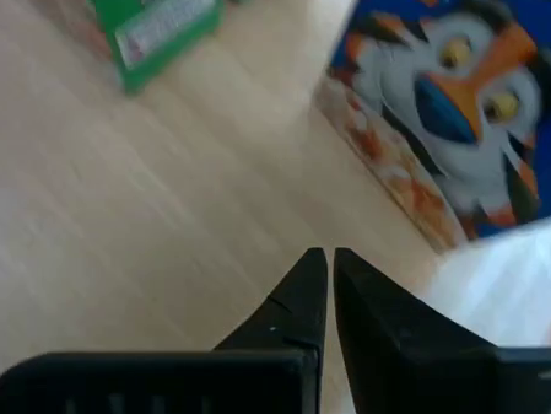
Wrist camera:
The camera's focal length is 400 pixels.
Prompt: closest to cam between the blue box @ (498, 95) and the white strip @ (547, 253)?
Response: The blue box, by the look of it.

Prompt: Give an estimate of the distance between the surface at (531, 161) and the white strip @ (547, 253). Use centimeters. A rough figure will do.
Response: Around 7 centimeters.

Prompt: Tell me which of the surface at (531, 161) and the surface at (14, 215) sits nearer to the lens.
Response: The surface at (531, 161) is nearer the lens.

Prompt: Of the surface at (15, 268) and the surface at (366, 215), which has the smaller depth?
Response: Looks like the surface at (15, 268).

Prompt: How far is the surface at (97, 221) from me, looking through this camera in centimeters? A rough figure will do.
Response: 12 centimeters, roughly.

